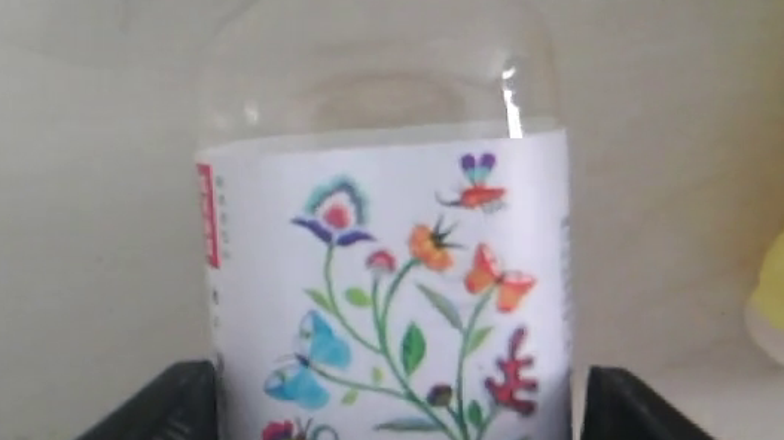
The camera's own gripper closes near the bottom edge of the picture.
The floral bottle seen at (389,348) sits 0.017m from the gripper's fingertips.
